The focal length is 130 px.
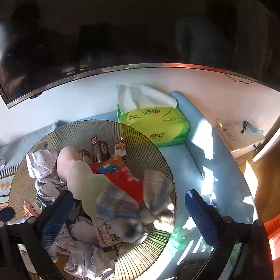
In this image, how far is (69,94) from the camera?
0.292 m

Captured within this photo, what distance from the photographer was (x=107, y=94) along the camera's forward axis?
0.333 m

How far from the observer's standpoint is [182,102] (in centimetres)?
31.0

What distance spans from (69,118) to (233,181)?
16.78 inches

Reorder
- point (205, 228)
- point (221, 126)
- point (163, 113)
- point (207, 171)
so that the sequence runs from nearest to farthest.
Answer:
1. point (205, 228)
2. point (207, 171)
3. point (163, 113)
4. point (221, 126)

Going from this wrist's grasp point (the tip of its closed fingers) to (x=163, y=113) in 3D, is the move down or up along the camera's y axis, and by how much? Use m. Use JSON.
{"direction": "up", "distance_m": 0.109}

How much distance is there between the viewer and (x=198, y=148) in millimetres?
262

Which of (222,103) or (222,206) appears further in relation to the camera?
(222,103)

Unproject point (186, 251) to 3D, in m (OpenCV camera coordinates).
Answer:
(0.088, 0.191, 0.162)

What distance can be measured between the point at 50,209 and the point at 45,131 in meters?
0.374

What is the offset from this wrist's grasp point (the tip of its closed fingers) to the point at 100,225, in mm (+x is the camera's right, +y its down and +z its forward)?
(-38, 60, 11)

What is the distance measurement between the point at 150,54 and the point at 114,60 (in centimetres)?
6.9

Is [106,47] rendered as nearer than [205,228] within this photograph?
No

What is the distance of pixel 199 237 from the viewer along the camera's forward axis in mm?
177

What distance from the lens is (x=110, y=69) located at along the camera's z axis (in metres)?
0.212

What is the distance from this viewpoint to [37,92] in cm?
18.6

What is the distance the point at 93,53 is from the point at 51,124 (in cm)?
26.7

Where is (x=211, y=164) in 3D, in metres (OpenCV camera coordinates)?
(0.140, 0.045, 0.227)

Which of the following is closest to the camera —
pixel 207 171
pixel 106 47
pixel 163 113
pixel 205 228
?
pixel 205 228

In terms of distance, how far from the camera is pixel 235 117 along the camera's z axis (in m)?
0.567

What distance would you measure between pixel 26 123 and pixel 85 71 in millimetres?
277

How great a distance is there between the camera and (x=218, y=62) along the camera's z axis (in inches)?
9.10

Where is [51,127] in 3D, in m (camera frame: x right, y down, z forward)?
(-0.269, -0.045, 0.342)

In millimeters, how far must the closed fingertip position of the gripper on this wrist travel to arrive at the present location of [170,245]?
156

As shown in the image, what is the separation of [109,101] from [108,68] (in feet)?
0.476

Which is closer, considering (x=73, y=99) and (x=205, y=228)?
(x=205, y=228)

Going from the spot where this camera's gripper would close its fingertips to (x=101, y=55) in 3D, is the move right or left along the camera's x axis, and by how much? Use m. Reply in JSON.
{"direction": "left", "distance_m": 0.052}
